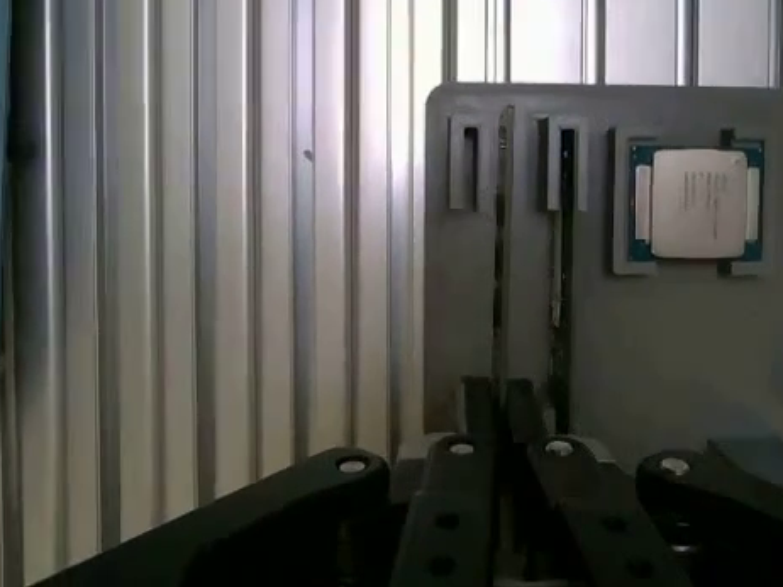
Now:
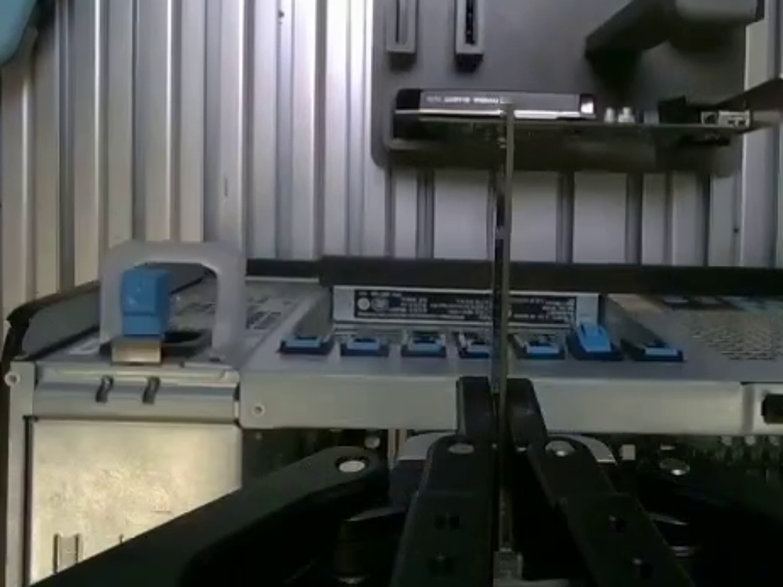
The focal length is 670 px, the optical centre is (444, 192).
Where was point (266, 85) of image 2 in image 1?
hidden
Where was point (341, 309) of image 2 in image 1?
out of view
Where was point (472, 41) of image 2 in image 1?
hidden
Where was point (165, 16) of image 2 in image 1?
[144, 412]
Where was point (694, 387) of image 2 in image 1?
out of view
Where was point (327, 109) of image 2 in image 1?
hidden
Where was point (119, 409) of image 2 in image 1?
out of view
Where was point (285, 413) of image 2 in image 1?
out of view
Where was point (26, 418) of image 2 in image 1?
out of view
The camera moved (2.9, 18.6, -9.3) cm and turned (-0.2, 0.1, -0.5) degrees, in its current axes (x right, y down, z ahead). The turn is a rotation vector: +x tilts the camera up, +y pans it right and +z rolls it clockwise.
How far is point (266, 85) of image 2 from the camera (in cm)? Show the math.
In image 1: hidden, so can't triangulate
Depth ≈ 37.1 cm
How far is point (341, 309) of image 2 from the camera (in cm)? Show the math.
In image 1: out of view, so can't triangulate
Depth ≈ 35.8 cm
